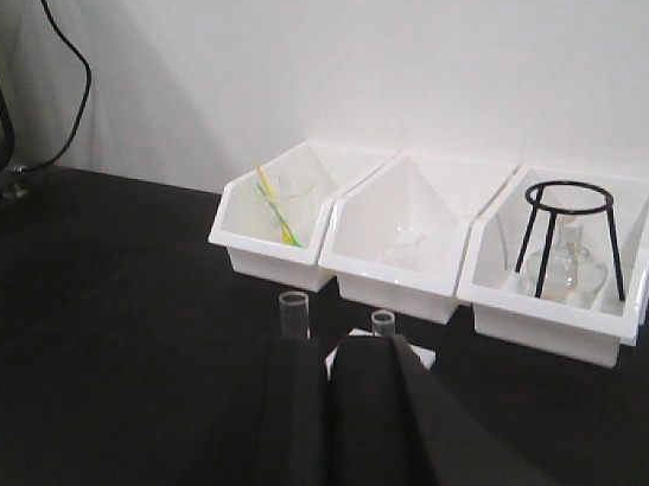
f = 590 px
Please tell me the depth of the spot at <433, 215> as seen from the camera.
About 799 mm from the camera.
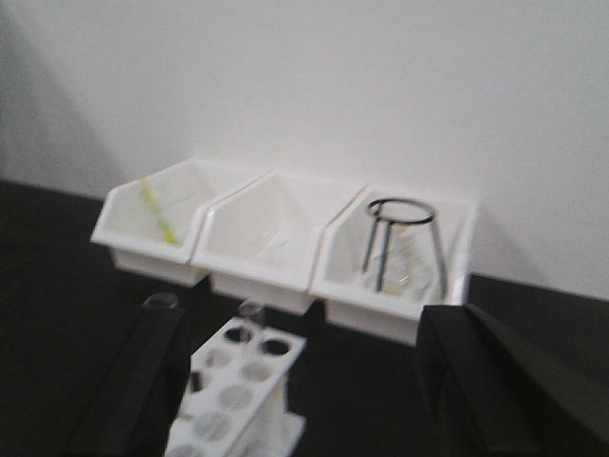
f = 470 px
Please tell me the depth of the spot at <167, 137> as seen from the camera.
About 824 mm from the camera.
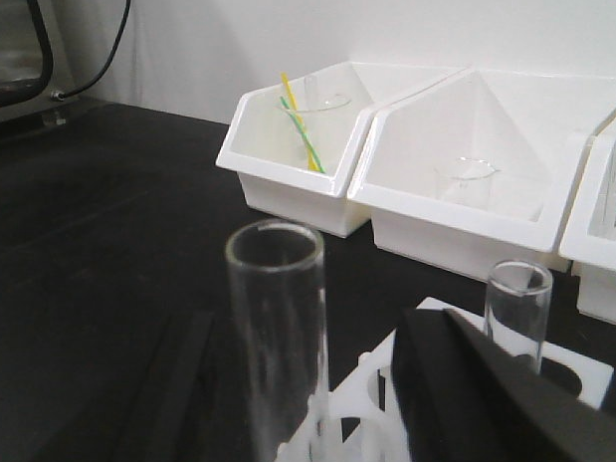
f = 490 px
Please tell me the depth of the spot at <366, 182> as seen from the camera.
About 395 mm from the camera.
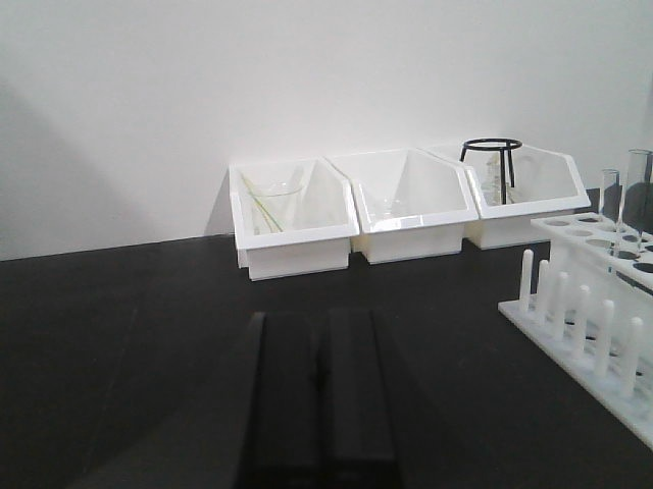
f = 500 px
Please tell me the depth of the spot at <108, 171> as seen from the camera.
About 768 mm from the camera.
